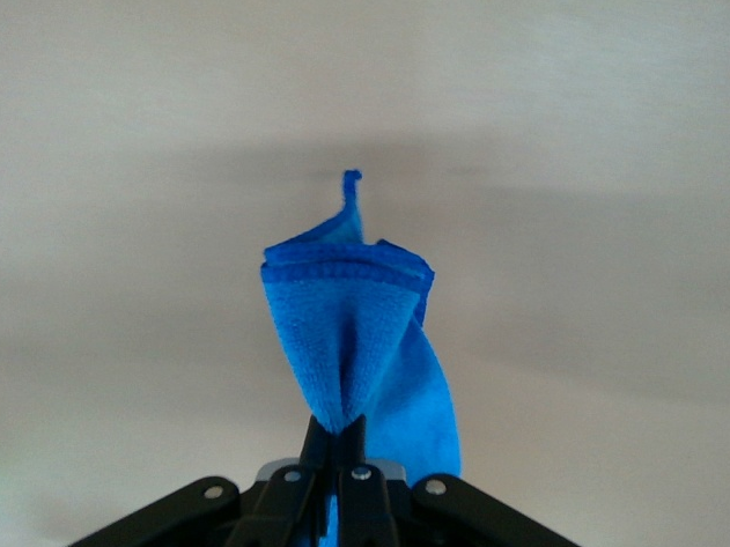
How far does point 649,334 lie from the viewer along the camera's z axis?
34.4cm

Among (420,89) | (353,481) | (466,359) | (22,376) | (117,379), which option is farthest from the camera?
(22,376)

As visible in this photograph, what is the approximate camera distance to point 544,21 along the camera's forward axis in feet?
0.974

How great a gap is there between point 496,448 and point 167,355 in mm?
344

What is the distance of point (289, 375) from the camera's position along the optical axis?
0.440 meters

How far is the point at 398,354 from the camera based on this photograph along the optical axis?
163 millimetres

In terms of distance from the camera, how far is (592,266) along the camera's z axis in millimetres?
338

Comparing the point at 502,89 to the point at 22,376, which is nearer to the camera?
the point at 502,89

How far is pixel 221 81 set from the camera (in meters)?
0.364

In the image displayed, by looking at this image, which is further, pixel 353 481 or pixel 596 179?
pixel 596 179

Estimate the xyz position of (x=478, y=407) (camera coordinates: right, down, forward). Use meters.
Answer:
(0.102, 0.121, 0.401)

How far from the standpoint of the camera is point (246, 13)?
13.46 inches

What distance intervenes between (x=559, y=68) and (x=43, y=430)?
27.10 inches

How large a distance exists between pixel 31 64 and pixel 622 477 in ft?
2.105

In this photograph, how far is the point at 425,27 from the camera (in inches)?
12.42

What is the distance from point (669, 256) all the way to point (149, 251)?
0.446 metres

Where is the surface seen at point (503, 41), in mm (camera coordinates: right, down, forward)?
(96, -160, 306)

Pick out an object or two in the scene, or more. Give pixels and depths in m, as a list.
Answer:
- towel (354, 337): 0.148 m
